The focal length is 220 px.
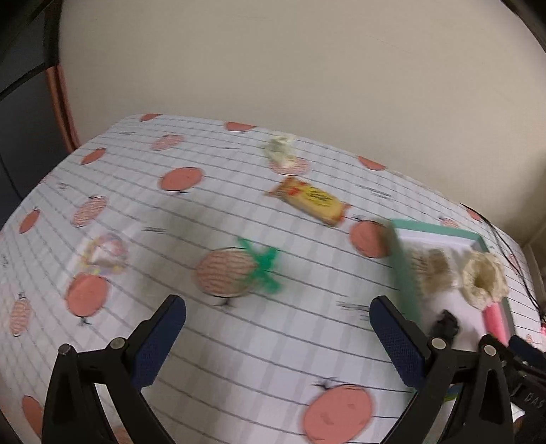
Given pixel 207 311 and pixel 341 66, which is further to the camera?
pixel 341 66

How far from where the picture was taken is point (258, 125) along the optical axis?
1.627 feet

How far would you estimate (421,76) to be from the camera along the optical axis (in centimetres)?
29.1

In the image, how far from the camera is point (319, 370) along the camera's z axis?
0.517 feet

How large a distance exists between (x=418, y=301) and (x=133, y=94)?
92.6 cm

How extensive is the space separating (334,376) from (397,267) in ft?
0.48

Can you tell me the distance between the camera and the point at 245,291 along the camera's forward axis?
20.6 centimetres

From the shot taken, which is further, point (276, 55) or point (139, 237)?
point (276, 55)

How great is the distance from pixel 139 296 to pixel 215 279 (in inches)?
3.37

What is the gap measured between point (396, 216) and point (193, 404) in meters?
0.36

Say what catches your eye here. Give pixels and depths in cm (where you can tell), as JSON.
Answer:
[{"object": "tablecloth", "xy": [143, 218], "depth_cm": 25.5}, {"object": "green clip", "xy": [265, 269], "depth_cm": 22.3}, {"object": "yellow snack packet", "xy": [309, 201], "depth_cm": 26.9}, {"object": "pale beaded ring", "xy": [104, 255]}, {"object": "plain beige wall", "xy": [313, 62], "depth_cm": 36.8}]

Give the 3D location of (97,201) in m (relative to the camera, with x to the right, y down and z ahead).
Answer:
(-0.286, -0.038, 0.269)

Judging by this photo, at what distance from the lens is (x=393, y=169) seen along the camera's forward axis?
0.46 m

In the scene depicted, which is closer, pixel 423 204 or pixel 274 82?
pixel 423 204

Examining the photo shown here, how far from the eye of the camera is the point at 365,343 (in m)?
0.18

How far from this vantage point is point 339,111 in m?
0.42

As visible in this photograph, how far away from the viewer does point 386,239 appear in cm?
27.0

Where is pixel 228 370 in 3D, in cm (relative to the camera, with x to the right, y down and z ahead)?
(-3.9, 12.6, 15.2)
